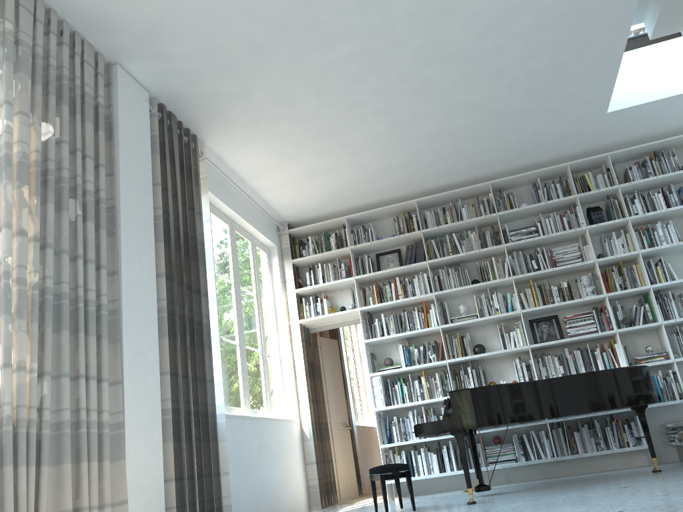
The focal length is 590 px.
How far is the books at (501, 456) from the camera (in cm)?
594.9
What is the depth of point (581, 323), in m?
6.087
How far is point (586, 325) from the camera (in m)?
6.075
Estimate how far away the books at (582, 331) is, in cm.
607.7
